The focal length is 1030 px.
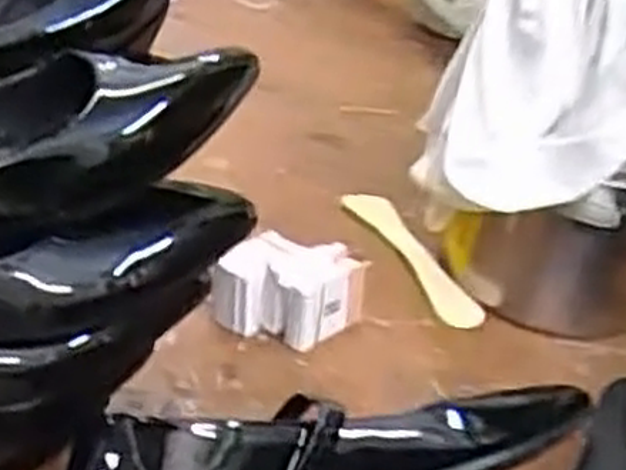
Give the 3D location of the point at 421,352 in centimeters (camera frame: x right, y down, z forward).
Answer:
(6.2, 6.8, 61.9)

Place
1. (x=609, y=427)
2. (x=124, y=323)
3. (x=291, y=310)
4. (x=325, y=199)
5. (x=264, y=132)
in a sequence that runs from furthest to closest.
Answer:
1. (x=264, y=132)
2. (x=325, y=199)
3. (x=291, y=310)
4. (x=609, y=427)
5. (x=124, y=323)

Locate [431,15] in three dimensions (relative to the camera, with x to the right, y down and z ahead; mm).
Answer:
(111, -208, 988)

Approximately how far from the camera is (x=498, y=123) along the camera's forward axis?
0.570 metres

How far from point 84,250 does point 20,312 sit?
3.6 centimetres

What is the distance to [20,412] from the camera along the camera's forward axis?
432 mm

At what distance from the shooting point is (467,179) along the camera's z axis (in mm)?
556

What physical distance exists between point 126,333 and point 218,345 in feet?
0.485

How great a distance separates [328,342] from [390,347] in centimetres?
3.8

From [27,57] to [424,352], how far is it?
0.985 ft

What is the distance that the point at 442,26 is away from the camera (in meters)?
0.990

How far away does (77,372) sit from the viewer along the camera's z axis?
1.411 ft

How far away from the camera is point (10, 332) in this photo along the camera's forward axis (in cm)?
40.7

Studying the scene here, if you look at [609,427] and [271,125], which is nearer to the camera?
[609,427]

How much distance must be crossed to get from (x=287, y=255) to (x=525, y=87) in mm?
161

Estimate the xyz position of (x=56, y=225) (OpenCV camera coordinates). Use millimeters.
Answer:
(-103, -4, 406)

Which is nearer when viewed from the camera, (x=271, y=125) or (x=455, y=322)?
(x=455, y=322)

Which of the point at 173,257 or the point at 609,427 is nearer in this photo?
the point at 173,257

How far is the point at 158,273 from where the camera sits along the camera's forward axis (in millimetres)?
426

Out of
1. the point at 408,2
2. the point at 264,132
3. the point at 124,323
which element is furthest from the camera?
the point at 408,2

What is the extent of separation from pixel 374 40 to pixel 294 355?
50.2cm

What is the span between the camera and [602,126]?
0.542m

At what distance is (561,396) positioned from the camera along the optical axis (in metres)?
0.483
